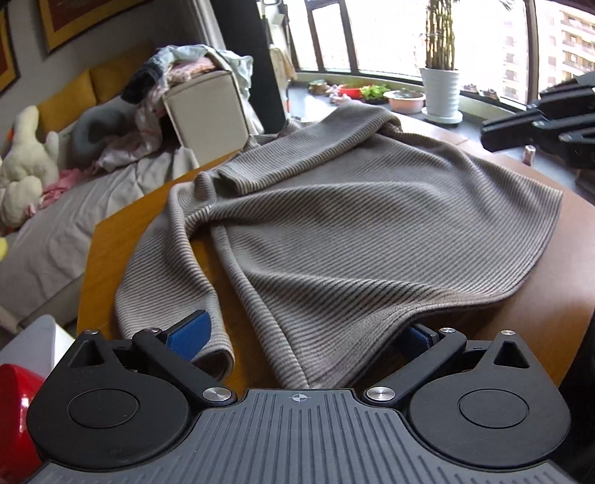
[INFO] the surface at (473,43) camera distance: 129.7 cm.
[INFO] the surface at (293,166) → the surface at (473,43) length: 209.5 cm.
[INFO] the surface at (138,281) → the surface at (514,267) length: 33.1 cm.
